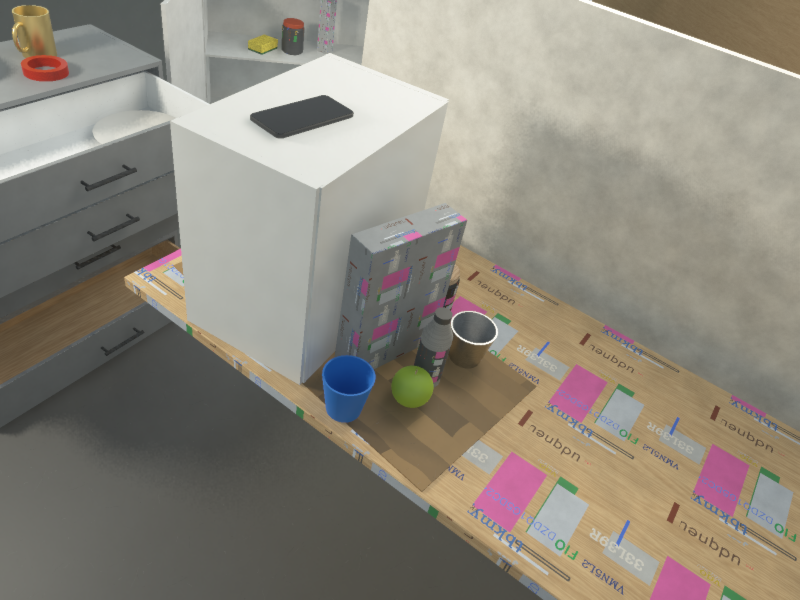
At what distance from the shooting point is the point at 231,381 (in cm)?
191.2

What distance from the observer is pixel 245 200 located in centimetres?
90.9

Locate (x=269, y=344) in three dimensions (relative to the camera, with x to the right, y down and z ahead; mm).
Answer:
(-224, 76, 1072)

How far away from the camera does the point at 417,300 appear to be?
1095 mm

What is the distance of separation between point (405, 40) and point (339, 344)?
2.462 ft

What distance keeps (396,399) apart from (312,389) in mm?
148

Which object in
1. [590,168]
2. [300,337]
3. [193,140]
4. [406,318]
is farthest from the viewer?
[590,168]

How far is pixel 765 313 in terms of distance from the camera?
4.051 ft

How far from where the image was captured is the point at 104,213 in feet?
5.011

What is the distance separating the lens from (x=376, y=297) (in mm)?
1005

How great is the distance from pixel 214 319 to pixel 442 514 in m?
0.518

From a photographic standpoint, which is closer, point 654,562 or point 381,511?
point 654,562

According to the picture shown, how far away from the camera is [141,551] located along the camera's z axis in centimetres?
149.2

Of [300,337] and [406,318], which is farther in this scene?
[406,318]

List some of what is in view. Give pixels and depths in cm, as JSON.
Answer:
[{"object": "box", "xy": [397, 283], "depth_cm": 102.0}]

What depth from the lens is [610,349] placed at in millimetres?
1298

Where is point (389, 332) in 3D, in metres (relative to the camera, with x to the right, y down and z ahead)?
(-0.018, 0.057, 1.100)

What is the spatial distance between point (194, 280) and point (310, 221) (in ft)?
1.068
